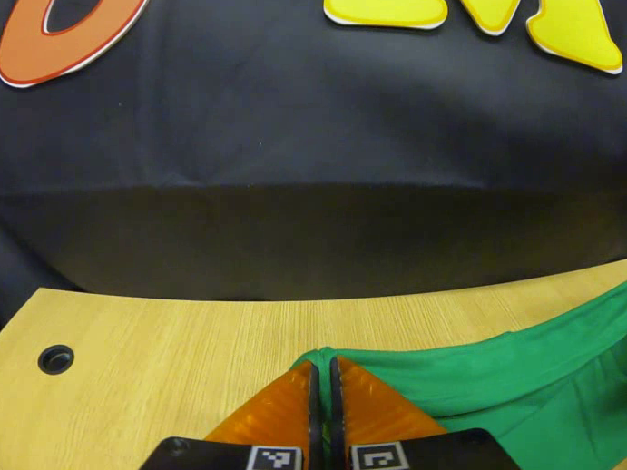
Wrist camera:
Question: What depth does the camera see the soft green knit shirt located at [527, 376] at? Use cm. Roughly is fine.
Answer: 16 centimeters

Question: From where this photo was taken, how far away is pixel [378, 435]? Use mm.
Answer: 67 millimeters

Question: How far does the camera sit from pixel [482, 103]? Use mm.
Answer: 214 millimeters

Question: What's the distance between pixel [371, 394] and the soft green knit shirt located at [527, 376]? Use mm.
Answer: 181 millimeters

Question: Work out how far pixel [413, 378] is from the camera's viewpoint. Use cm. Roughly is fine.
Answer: 19 centimeters

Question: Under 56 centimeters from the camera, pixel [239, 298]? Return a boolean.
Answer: true

